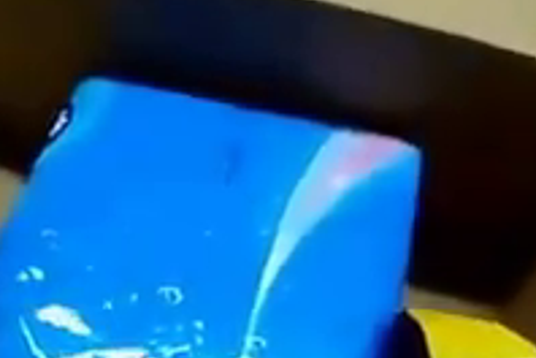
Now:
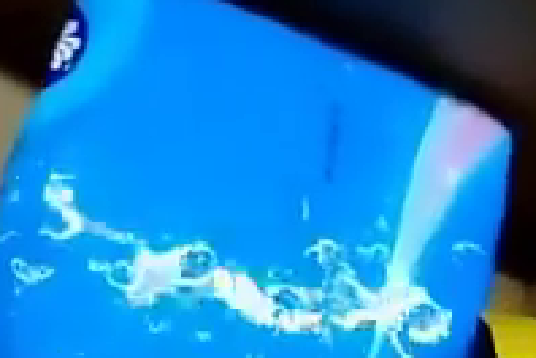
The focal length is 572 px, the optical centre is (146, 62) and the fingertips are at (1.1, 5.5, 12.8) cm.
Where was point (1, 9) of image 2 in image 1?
[16, 128]
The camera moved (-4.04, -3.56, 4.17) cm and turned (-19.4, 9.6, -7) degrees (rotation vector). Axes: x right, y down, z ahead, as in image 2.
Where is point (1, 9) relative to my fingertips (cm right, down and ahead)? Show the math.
In image 1: (16, 128)
Lens distortion: small
Corrected for the turn = (16, 128) rotated by (19.4, -9.6, 7) degrees = (-90, -94)
Disparity in y = -94 - 9 = -103 px
Pixels from centre = -94 - 62 = -156 px
Depth = (focal length · move down - pixels from centre · move ahead) / disparity = (572 · (-3.56) - (-156) · 4.17) / (-103) = (-2036.32 - (-650.52)) / (-103) = -1385.8 / (-103) = 13.5 cm
Right of the camera = (x - centre x) · depth / focal length = (1 - 146) · 13.5 / 572 = -3.4 cm
Down from the camera = (y - centre y) · depth / focal length = (9 - 62) · 13.5 / 572 = -1.3 cm
Offset = (right, down, depth) - fingertips = (-3.4, -1.3, 13.5) - (1.1, 5.5, 12.8) = (-4.5, -6.8, 0.7) cm
Between the fingers? no
